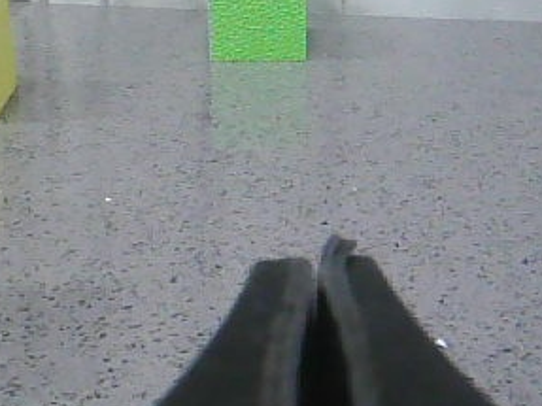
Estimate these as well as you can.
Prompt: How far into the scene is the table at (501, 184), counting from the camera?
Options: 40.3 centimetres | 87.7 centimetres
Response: 40.3 centimetres

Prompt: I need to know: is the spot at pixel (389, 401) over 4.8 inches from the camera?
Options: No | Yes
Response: No

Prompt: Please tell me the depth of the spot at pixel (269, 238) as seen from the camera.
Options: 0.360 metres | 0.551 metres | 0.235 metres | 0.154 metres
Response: 0.360 metres

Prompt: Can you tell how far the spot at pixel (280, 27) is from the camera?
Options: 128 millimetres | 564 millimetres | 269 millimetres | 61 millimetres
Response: 564 millimetres

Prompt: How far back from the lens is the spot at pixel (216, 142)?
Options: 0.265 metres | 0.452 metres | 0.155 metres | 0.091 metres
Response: 0.452 metres

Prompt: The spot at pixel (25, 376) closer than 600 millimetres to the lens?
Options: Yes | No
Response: Yes

